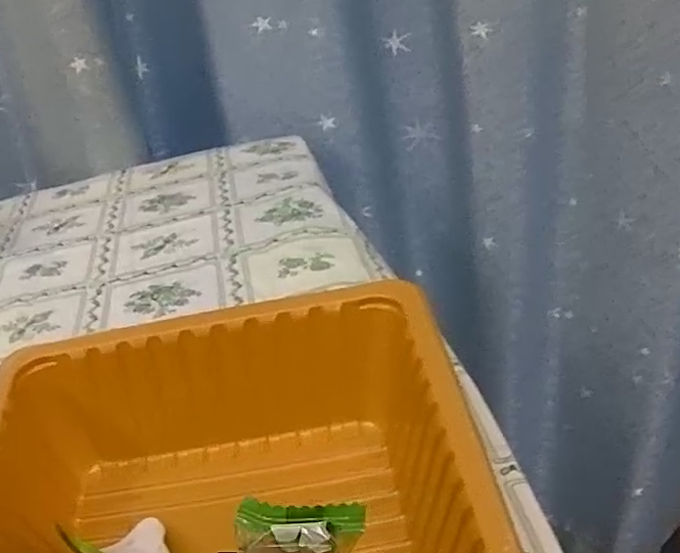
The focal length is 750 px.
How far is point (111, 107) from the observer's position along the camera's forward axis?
716 mm

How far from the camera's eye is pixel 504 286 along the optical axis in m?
0.87

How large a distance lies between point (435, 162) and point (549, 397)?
0.33 metres

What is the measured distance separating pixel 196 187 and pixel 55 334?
9.07 inches

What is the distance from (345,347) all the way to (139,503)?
0.410 feet

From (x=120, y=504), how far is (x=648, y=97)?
2.035 feet

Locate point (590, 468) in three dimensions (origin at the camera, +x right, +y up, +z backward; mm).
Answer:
(342, -251, -976)

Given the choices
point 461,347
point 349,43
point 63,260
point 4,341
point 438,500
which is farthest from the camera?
point 461,347

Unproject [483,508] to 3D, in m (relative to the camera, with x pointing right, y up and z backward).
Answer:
(0.048, -0.076, -0.242)

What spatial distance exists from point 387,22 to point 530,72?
0.15 meters

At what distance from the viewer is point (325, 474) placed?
35.2cm

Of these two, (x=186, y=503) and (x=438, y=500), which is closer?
(x=438, y=500)

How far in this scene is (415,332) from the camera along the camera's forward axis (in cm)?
33.5

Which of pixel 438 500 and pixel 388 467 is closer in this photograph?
pixel 438 500

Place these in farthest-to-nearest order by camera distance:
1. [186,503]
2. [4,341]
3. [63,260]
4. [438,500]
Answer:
[63,260] > [4,341] > [186,503] > [438,500]

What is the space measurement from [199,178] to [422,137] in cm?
26.4

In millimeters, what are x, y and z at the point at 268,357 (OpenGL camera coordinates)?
(-34, -39, -367)

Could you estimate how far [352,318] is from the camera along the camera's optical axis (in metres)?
0.36

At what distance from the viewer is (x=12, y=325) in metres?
0.50

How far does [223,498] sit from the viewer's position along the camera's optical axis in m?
0.35

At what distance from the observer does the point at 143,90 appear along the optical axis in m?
0.77

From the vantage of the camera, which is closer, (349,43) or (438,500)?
(438,500)

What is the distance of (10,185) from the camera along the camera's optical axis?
0.83 metres
